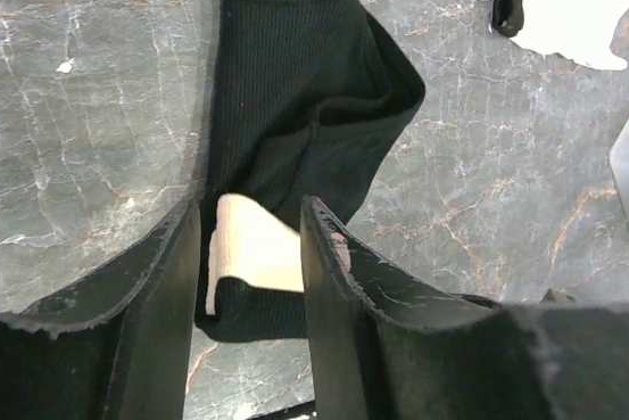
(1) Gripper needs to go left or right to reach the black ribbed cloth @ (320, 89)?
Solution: right
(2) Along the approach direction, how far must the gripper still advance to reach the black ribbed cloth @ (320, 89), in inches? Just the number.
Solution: 3.4
